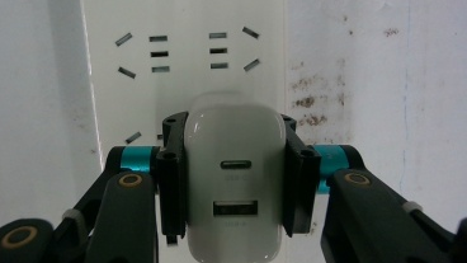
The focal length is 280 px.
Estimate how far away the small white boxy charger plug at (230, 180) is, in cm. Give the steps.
Real size: about 2.8 cm
Opposite edges: (188, 180), (281, 180)
Apparent size = 281 - 188 = 93 px
Distance from the camera = focal length * real size / apparent size = 280 * 2.8 / 93 = 8.4 cm
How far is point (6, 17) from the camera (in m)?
0.14
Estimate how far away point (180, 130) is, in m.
0.09
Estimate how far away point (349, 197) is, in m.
0.06
